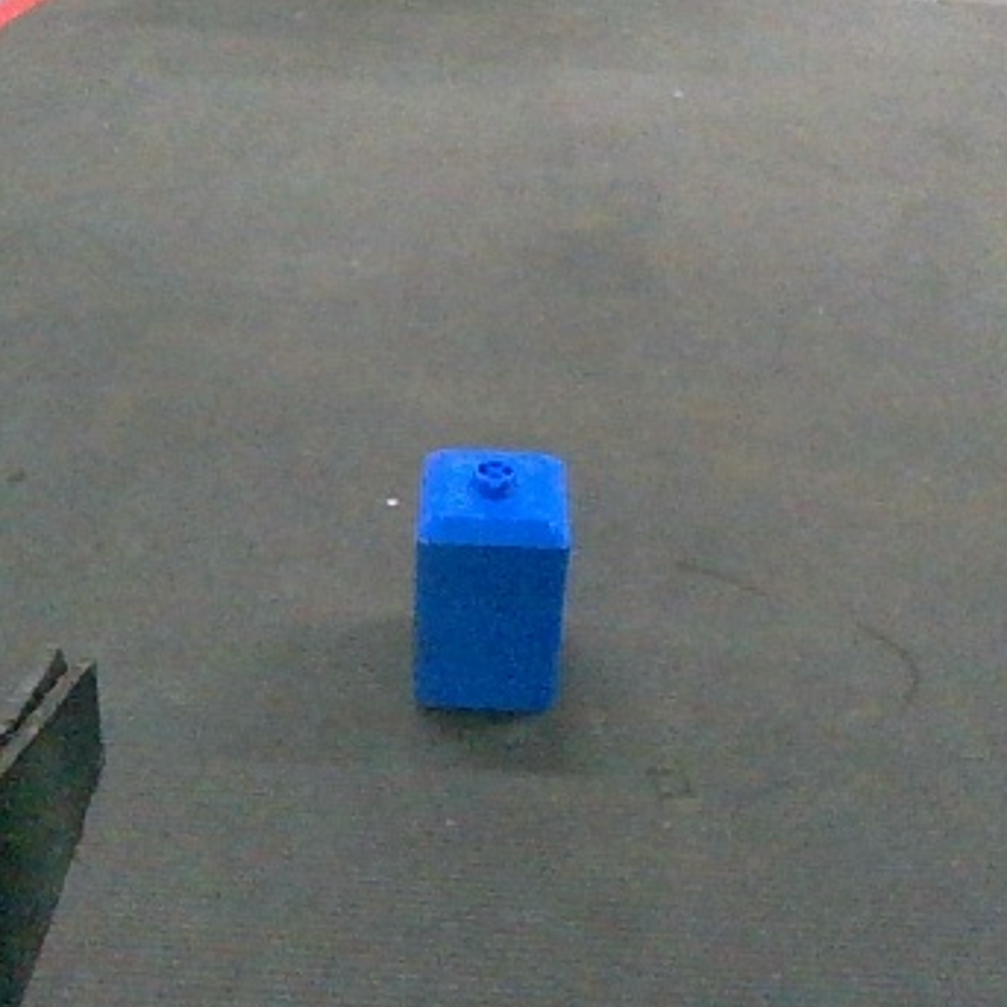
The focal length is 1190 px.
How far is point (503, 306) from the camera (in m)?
0.633
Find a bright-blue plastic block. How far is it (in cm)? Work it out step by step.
Pixel: (497, 503)
Opposite edges: (487, 708), (498, 450)
Apparent span = √((498 - 487)² + (708 - 450)²) = 258 px
Physical span ≈ 8.3 cm
Depth = focal length × physical span / apparent span = 1190 × 8.3 / 258 = 38.3 cm
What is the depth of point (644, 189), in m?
0.797
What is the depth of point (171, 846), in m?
0.331
